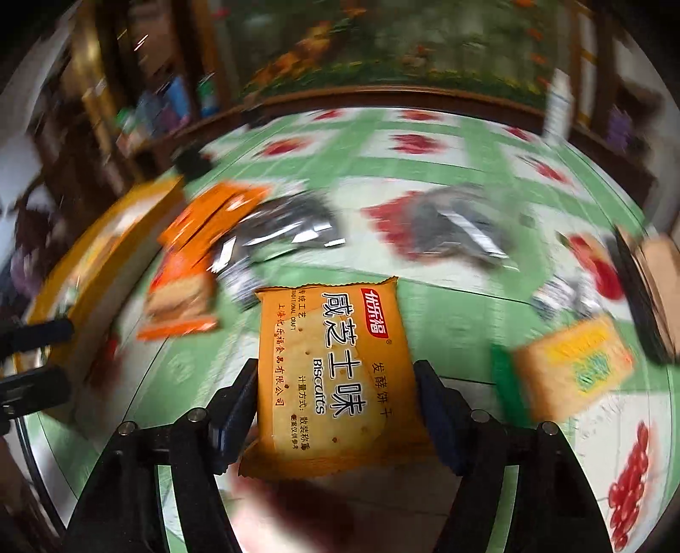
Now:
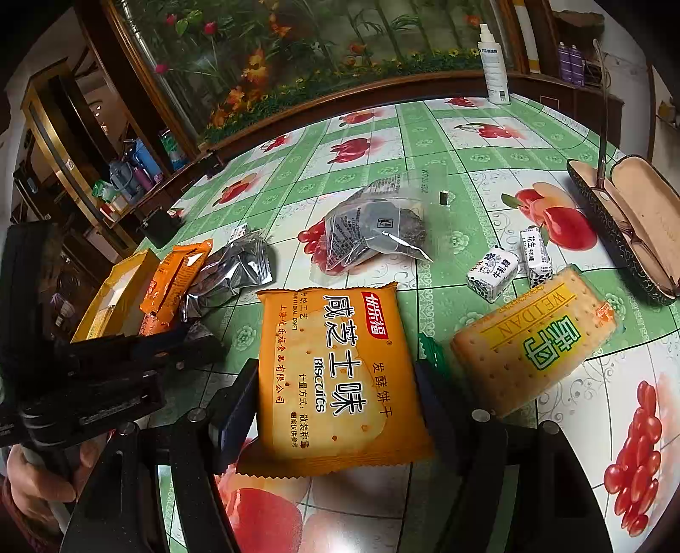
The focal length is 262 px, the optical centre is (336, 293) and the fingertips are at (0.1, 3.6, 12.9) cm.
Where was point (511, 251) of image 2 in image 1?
[566, 284]
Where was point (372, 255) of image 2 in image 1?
[454, 251]
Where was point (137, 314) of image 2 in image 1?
[152, 246]
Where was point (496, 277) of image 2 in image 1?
[557, 304]
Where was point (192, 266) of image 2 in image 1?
[237, 209]
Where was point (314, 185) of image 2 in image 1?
[378, 165]
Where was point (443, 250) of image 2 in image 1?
[513, 266]
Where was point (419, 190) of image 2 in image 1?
[506, 202]
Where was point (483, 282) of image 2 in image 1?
[547, 305]
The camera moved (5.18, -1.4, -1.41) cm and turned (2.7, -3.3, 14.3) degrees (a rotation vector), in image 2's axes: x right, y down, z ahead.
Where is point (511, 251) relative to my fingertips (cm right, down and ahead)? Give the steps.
Same point in image 1: (566, 284)
Lens distortion: too large to triangulate
Estimated depth ≈ 14.3 cm
Right of the camera ≈ 11.6 cm
Down from the camera ≈ -2.8 cm
Offset = (right, down, depth) − fingertips = (11.6, -2.8, 14.3) − (0.1, 3.6, 12.9) = (11.5, -6.4, 1.4) cm
Between the fingers? no
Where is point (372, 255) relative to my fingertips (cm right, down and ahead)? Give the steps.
Same point in image 1: (454, 251)
Lens distortion: too large to triangulate
Estimated depth ≈ 17.0 cm
Right of the camera = (x − centre x) × depth / focal length = (372 − 336) × 17.0 / 262 = 2.3 cm
Down from the camera = (y − centre y) × depth / focal length = (255 − 293) × 17.0 / 262 = -2.5 cm
Offset = (right, down, depth) − fingertips = (2.3, -2.5, 17.0) − (0.1, 3.6, 12.9) = (2.2, -6.1, 4.1) cm
Between the fingers? no
